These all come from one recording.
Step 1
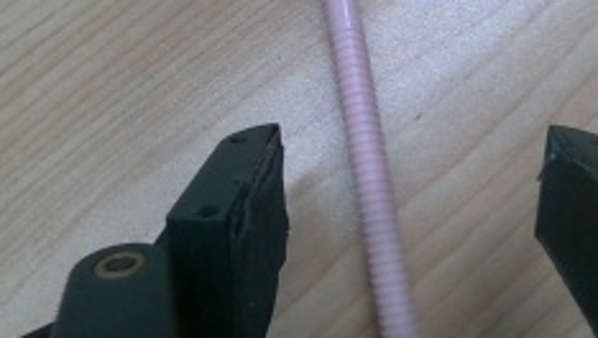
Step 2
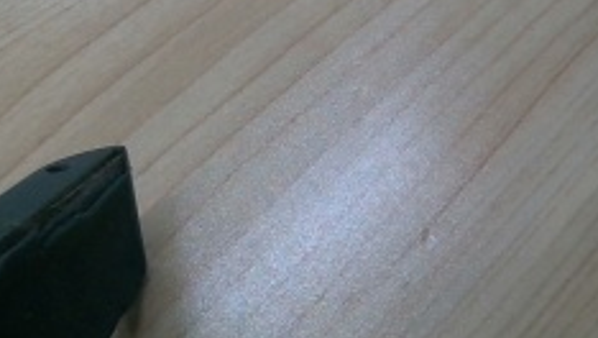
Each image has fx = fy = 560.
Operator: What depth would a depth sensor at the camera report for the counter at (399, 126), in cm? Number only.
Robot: 10.5
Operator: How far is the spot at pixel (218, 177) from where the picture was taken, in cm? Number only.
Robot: 10.5
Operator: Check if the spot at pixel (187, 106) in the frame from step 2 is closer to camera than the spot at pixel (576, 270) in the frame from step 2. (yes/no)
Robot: No
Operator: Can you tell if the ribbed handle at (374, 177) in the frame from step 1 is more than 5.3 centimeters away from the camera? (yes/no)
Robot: Yes
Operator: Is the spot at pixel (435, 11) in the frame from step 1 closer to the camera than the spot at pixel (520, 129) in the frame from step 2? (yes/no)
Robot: No
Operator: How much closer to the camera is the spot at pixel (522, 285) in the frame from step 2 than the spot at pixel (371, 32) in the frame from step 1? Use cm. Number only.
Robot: 3.9
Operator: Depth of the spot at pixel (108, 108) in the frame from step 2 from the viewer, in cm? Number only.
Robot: 11.4
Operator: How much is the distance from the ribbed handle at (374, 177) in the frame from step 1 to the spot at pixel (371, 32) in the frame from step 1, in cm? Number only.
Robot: 3.5
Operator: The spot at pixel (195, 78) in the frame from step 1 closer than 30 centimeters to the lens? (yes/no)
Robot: Yes
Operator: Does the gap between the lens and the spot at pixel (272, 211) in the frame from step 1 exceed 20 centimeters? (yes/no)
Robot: No
